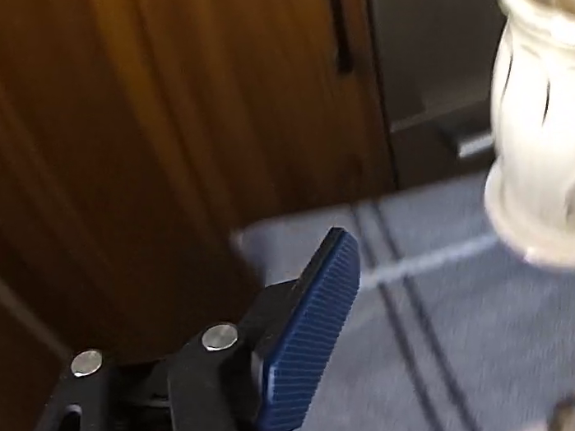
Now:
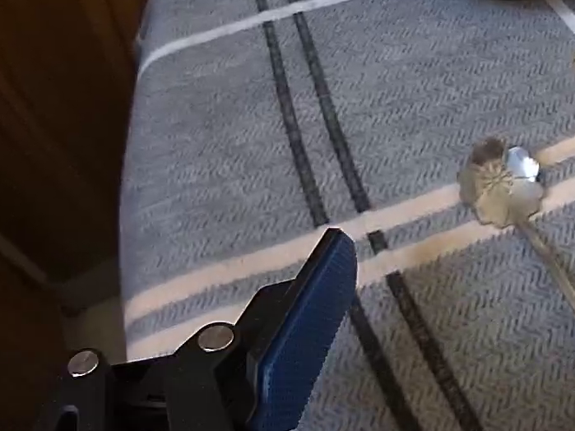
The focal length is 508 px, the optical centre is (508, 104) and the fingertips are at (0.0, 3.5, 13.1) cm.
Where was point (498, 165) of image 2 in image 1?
[574, 410]
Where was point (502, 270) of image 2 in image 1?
out of view
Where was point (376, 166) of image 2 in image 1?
[486, 411]
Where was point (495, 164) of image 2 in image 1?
[572, 409]
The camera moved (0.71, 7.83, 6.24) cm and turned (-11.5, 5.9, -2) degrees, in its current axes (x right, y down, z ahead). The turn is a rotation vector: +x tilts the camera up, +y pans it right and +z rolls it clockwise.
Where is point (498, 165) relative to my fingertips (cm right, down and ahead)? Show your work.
In image 1: (574, 410)
Lens distortion: too large to triangulate
Depth by eye ≈ 17.0 cm
Right of the camera = (x - centre x) × depth / focal length = (498 - 508) × 17.0 / 508 = -0.3 cm
Down from the camera = (y - centre y) × depth / focal length = (165 - 104) × 17.0 / 508 = 2.0 cm
From the fingertips = (right, down, depth) - fingertips = (-0.3, 2.0, 17.0) - (0.0, 3.5, 13.1) = (-0.3, -1.5, 3.9) cm
Would closing now pinch that exact spot? no
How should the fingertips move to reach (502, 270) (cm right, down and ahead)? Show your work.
In image 1: out of view, so can't triangulate
Depth by eye ≈ 14.6 cm
Right of the camera = (x - centre x) × depth / focal length = (502 - 508) × 14.6 / 508 = -0.2 cm
Down from the camera = (y - centre y) × depth / focal length = (270 - 104) × 14.6 / 508 = 4.8 cm
From the fingertips = (right, down, depth) - fingertips = (-0.2, 4.8, 14.6) - (0.0, 3.5, 13.1) = (-0.2, 1.3, 1.5) cm
Would closing now pinch that exact spot? no
